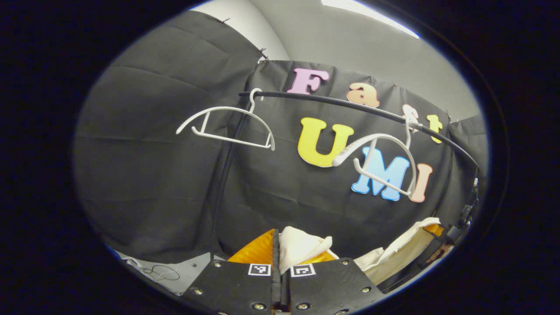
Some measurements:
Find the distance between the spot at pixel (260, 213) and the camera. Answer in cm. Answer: 86.4
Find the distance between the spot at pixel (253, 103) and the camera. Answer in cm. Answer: 41.0
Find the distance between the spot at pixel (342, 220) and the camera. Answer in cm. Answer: 73.2
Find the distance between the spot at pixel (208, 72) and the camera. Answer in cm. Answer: 68.2
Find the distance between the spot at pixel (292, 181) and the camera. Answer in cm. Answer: 83.9
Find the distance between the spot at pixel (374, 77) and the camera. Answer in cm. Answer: 73.4
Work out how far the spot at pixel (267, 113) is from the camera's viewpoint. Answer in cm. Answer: 93.9
